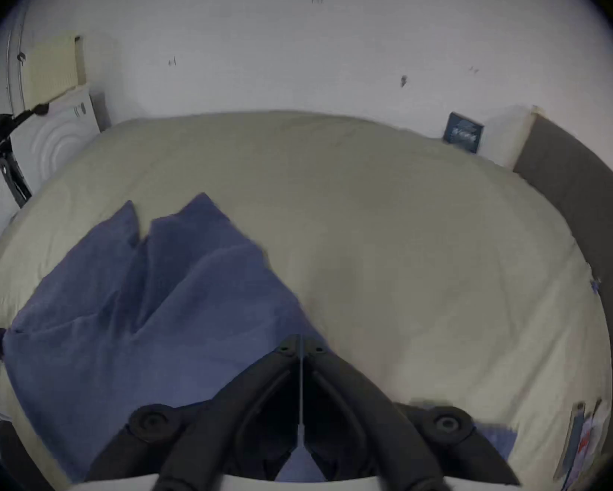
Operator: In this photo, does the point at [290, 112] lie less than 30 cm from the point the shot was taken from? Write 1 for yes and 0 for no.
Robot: 0
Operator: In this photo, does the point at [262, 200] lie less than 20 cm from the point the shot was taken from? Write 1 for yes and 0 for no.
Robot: 0
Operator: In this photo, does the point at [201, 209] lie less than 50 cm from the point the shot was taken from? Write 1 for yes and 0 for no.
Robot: 1
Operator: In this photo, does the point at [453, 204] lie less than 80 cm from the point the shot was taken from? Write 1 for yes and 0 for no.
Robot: 1
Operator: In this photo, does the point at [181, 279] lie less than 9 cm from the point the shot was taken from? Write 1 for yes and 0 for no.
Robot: 0
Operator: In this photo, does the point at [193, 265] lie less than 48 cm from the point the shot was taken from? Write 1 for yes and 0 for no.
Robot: 1
